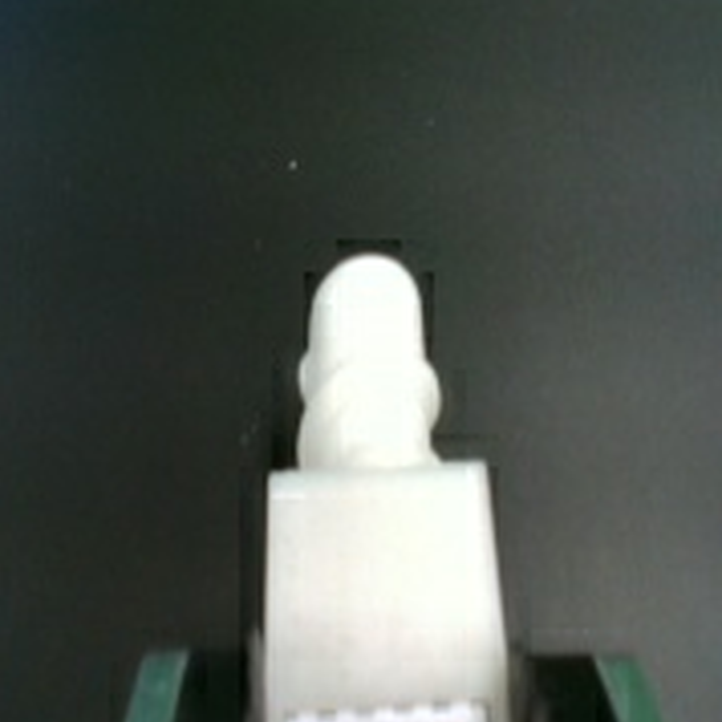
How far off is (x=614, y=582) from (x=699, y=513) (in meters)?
0.020

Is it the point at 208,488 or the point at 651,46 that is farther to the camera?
the point at 651,46

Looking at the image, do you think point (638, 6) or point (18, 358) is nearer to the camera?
point (18, 358)

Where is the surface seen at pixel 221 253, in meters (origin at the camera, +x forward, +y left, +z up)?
(0.138, 0.030, 0.013)

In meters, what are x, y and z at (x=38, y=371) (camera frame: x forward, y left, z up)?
(0.127, 0.065, -0.001)

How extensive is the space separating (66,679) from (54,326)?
43mm

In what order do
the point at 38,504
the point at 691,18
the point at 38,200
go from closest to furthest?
the point at 38,504 < the point at 38,200 < the point at 691,18

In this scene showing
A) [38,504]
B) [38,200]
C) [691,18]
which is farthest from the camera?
[691,18]

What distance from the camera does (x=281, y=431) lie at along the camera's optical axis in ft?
0.410

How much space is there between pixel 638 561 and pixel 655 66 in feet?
0.254

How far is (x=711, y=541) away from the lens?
4.75 inches

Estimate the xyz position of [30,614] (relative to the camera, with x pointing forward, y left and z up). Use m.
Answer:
(0.112, 0.058, -0.025)

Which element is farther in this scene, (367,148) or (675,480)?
(367,148)

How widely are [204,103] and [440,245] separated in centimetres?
5.9

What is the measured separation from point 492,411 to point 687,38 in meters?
0.084

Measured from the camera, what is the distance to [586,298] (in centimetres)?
13.7

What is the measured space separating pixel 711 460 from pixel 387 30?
9.1 cm

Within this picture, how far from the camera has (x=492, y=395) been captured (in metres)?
0.129

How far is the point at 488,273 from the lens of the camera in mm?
139

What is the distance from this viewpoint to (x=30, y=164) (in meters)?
0.145

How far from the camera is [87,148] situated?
147 millimetres

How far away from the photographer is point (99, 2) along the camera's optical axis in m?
0.163

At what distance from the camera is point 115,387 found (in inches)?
4.99
